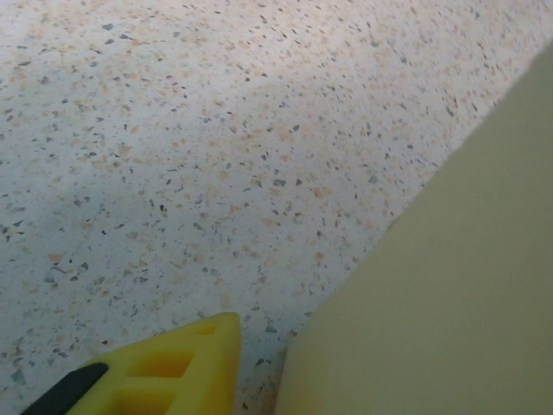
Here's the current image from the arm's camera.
> distance from camera to the point at (520,53)? [inches] Digits only.
7.7
> If you measured from the camera, would the point at (434,102) or the point at (106,272) be closer?
point at (106,272)
> Which of these is closer to the viewer: the point at (144,101) or the point at (422,114)?
point at (144,101)
> How far away from the viewer does the point at (138,145) sit? [inches] Digits only.
5.1
